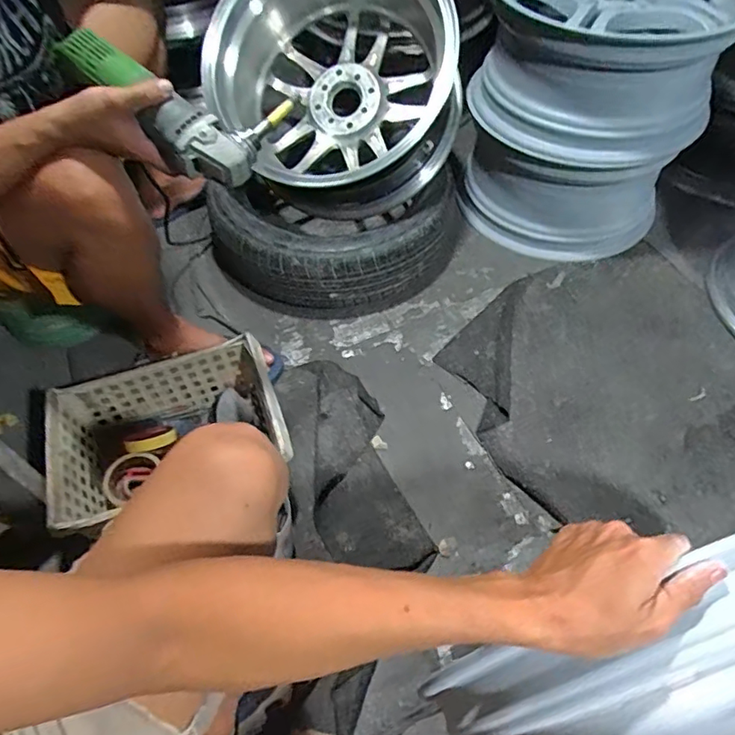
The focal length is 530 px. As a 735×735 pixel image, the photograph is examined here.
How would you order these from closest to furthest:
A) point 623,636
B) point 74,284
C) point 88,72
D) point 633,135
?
point 623,636 < point 88,72 < point 74,284 < point 633,135

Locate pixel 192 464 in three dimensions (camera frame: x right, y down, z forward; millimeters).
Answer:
(-141, 78, 428)

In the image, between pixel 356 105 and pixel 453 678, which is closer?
pixel 453 678

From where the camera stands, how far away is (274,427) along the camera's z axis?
0.770m

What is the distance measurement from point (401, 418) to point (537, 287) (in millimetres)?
420

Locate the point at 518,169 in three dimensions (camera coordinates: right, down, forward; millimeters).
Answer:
(317, -418, 1123)

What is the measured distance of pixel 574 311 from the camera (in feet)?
3.440

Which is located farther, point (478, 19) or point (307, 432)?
point (478, 19)

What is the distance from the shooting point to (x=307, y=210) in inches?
48.33

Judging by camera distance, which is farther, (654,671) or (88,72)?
(88,72)

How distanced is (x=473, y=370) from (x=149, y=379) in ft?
1.835

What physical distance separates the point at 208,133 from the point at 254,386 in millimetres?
477

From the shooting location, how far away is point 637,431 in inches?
35.23

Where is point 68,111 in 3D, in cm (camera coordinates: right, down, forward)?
(-31.7, -27.2, 56.6)

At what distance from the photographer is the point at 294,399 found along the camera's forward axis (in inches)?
37.56

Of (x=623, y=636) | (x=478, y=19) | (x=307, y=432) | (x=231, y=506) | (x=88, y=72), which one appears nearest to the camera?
(x=623, y=636)

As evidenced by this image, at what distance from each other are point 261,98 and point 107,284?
64.4 cm

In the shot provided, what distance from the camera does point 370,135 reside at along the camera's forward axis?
1093 mm

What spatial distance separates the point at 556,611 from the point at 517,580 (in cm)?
3.1

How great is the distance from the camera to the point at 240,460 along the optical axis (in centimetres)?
42.6

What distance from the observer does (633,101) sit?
0.972 m

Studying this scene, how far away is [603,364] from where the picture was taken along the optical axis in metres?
0.973

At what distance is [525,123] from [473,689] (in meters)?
1.024
